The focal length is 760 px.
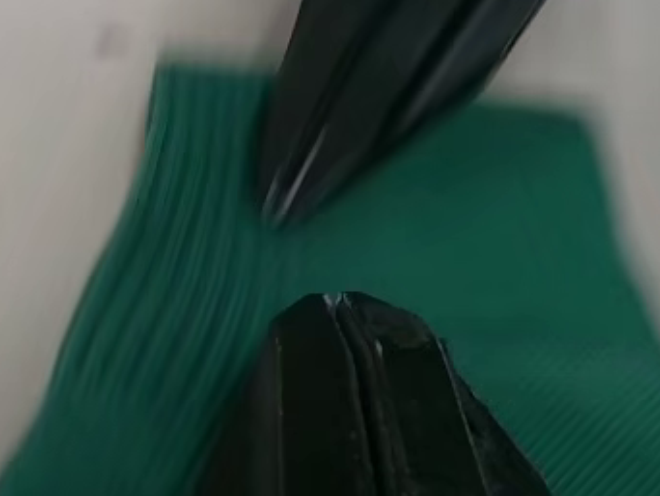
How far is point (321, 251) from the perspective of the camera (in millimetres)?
114

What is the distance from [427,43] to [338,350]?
0.055 m

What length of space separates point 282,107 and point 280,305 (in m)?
0.030

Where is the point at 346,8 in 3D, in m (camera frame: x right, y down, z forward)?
(0.002, -0.035, 0.113)

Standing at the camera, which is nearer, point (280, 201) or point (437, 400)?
point (437, 400)

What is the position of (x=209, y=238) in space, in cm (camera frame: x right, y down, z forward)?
(-1.8, -0.1, 11.0)

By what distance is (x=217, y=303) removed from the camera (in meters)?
0.105

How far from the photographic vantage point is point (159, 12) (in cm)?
15.8

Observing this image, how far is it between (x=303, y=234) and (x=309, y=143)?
0.013 metres

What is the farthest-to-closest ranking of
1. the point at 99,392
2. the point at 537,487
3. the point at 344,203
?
1. the point at 344,203
2. the point at 99,392
3. the point at 537,487

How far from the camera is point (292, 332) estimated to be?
0.251 ft

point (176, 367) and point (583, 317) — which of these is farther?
point (583, 317)

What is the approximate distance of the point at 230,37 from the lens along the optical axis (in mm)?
155

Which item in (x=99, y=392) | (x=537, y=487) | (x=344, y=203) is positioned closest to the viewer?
(x=537, y=487)

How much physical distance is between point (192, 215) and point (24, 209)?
0.101ft

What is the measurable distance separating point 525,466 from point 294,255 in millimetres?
53

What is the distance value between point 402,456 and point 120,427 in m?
0.042

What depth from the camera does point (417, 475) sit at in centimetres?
6.1

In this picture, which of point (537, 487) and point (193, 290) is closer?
point (537, 487)

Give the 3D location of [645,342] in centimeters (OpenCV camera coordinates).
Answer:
(4.9, 1.5, 12.4)

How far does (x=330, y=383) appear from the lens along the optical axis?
7.0 centimetres

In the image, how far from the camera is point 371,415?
2.60 inches

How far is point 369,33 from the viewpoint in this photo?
11.2cm
